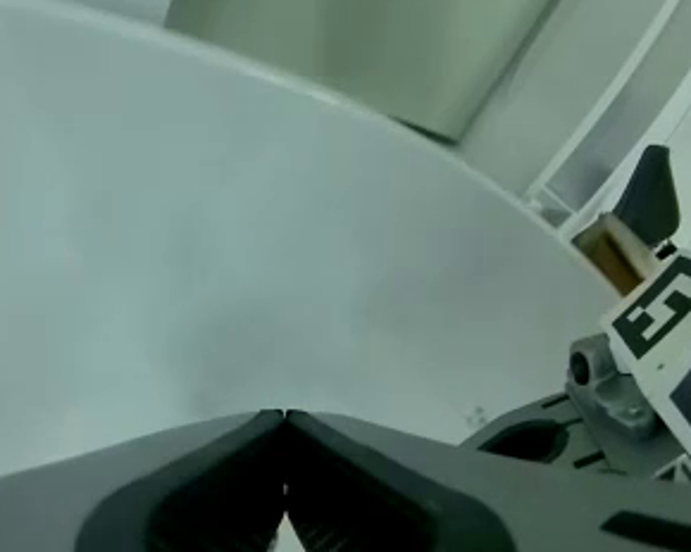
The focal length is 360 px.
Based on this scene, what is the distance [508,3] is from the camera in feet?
1.993

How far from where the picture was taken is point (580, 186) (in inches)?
57.23

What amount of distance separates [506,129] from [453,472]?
92.4 cm

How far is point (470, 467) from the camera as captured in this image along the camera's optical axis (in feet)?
0.266

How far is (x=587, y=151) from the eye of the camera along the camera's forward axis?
139.8cm

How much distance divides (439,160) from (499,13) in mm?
557

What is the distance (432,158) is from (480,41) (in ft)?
1.751

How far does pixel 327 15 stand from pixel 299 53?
0.229 feet

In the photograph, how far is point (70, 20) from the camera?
0.133 m

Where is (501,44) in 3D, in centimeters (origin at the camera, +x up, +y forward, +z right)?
(50.0, 69.4, 36.6)

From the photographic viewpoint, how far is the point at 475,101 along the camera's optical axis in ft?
2.657

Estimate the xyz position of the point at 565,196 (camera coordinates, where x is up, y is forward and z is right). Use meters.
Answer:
(0.329, 1.501, 0.985)

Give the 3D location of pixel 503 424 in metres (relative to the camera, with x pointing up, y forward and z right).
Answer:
(-0.087, 0.204, 0.093)

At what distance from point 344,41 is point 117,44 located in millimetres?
426

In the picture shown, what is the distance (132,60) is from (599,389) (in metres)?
0.316

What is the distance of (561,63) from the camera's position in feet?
2.319

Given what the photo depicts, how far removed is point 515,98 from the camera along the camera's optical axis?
0.792 metres

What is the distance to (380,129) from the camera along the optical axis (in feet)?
0.982
